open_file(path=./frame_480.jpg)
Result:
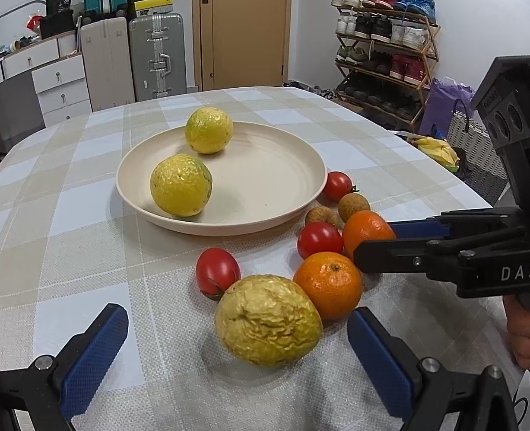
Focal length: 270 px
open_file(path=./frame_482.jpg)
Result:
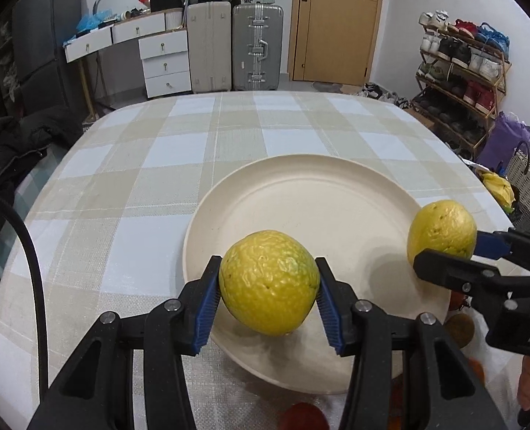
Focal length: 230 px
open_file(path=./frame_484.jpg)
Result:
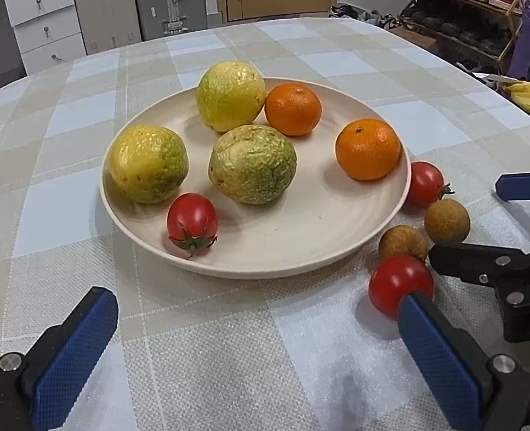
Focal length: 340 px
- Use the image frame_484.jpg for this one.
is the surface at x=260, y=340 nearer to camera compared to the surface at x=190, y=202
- yes
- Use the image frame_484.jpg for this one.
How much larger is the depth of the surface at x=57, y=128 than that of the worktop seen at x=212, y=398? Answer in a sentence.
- The surface at x=57, y=128 is 185 mm farther back.
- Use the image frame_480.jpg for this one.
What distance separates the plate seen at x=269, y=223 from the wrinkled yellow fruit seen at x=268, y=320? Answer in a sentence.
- They're about 106 mm apart.
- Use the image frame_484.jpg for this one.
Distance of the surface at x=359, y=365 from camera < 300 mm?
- yes
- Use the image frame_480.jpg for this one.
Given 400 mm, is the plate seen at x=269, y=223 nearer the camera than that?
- yes
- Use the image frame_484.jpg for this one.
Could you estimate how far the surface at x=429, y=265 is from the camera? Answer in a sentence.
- Its depth is about 199 mm.
